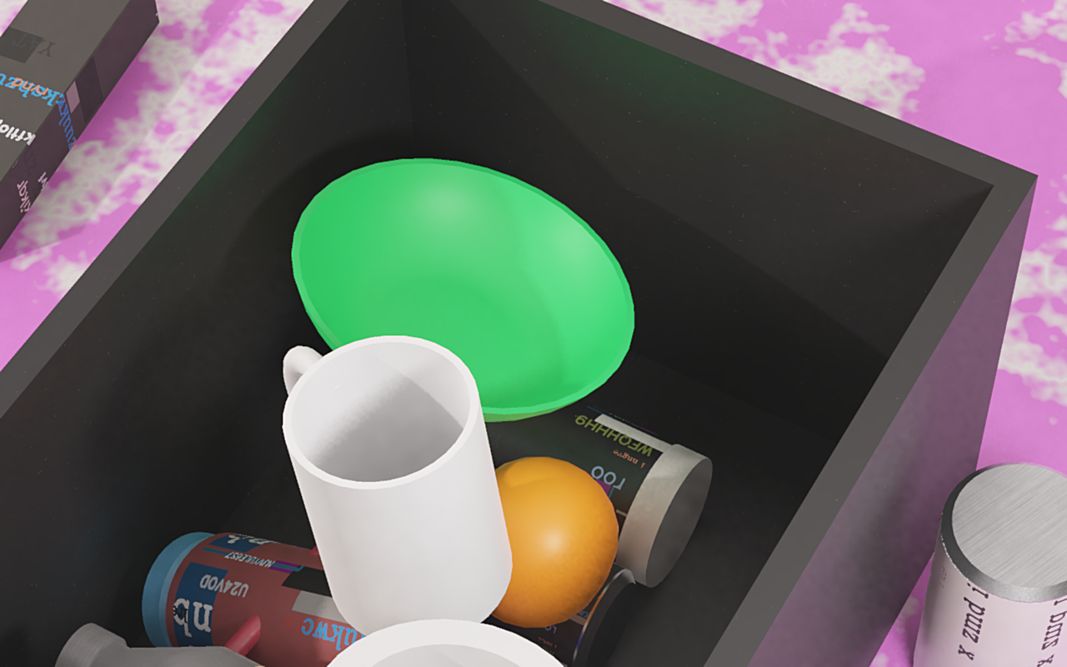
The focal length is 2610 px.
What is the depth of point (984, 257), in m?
1.00
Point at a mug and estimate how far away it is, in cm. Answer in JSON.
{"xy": [413, 520], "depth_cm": 93.4}
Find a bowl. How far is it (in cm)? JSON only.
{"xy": [467, 278], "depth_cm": 110.6}
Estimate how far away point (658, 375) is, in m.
1.23
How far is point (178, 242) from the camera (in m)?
1.03
